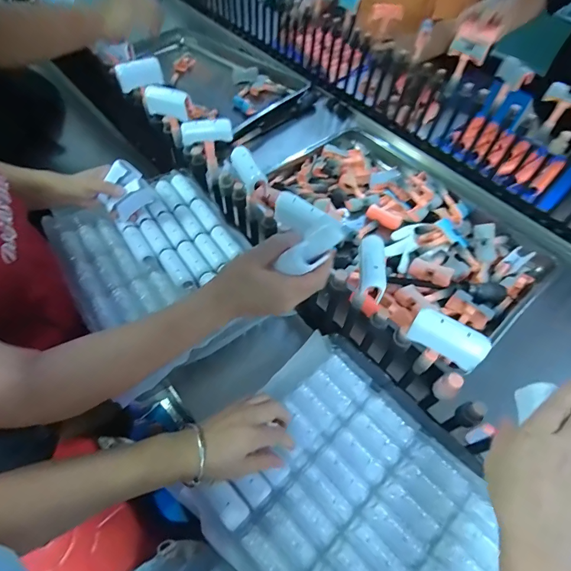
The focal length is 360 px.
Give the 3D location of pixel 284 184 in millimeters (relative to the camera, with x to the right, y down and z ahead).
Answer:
(-3, -233, 840)

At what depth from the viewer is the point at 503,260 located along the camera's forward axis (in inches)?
29.83

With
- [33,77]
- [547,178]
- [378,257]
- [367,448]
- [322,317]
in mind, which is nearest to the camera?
[378,257]

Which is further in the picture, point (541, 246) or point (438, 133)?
point (438, 133)

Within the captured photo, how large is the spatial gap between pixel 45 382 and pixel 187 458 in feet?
0.503

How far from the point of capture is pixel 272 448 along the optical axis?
1.364ft

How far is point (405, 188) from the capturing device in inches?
32.79

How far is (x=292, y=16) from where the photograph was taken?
1.061m

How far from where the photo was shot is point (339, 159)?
86.4 centimetres

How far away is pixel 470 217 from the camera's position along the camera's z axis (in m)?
0.826

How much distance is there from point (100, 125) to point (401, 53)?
31.34 inches

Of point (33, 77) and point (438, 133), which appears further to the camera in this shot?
point (438, 133)

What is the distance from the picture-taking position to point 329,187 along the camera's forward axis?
2.792 feet

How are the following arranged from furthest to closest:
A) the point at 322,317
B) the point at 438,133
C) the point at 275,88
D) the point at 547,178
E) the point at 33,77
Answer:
the point at 275,88 > the point at 438,133 > the point at 547,178 > the point at 33,77 > the point at 322,317

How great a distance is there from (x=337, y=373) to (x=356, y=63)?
2.933 feet

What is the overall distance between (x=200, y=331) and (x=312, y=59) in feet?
3.414

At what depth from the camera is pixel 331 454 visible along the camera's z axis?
46.9 centimetres

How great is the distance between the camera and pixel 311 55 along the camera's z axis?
3.599ft

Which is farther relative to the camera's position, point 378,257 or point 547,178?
point 547,178

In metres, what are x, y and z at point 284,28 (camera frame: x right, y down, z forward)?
(-0.003, -0.793, 1.119)

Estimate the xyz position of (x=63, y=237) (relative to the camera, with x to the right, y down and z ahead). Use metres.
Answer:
(-0.378, -0.081, 0.618)

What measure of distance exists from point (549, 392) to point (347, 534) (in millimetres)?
268

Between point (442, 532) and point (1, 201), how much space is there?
0.677 metres
